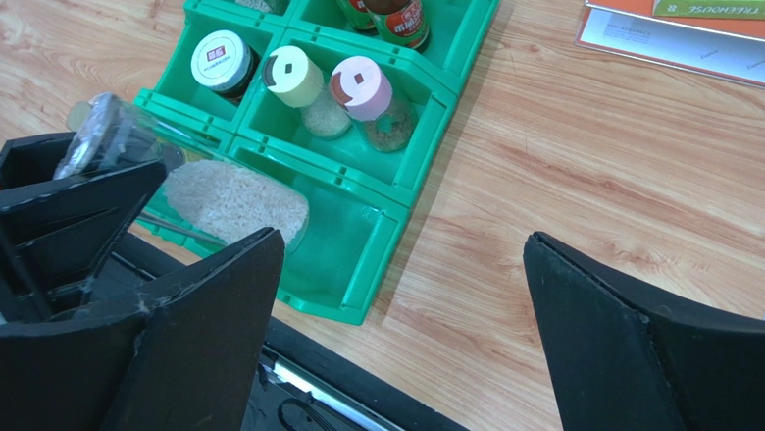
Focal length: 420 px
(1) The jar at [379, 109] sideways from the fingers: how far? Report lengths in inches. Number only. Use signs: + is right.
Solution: -0.8
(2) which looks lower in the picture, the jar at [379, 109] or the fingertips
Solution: the fingertips
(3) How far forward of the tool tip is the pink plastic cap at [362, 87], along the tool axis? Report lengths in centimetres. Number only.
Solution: 21.3
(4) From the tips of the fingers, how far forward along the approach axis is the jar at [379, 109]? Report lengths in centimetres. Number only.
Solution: 21.1
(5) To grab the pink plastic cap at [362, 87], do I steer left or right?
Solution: left
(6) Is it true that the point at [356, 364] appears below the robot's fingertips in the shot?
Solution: yes
